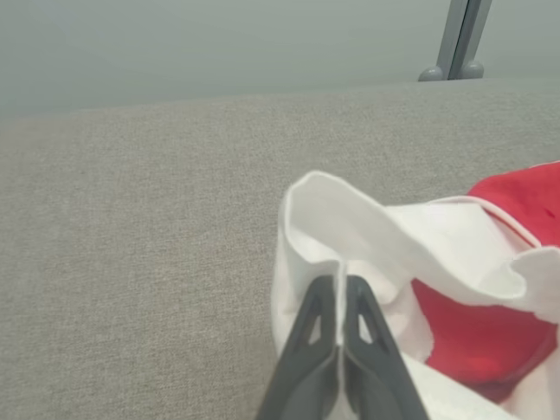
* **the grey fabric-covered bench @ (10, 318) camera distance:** 21.1 centimeters.
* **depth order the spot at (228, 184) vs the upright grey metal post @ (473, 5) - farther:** The upright grey metal post @ (473, 5).
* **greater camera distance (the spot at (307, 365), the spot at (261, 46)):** The spot at (261, 46).
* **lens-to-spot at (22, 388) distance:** 18.4 centimeters.
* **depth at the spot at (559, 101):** 34.0 centimeters.
